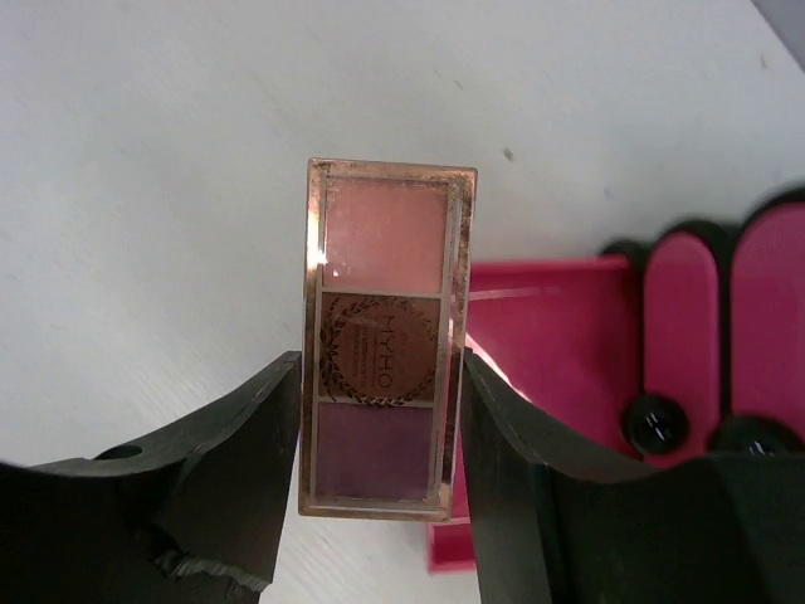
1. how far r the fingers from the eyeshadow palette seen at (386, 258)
33 millimetres
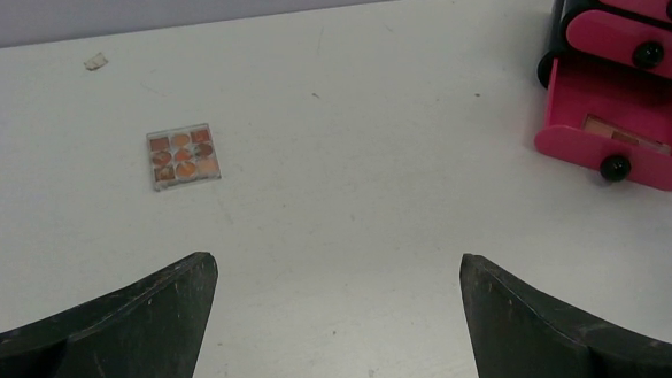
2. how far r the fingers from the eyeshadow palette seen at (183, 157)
369 millimetres
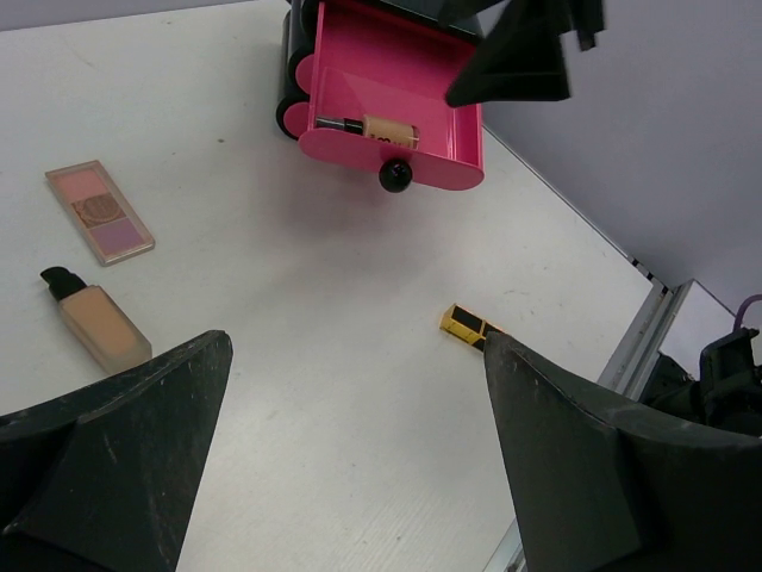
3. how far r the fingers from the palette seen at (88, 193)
379 millimetres
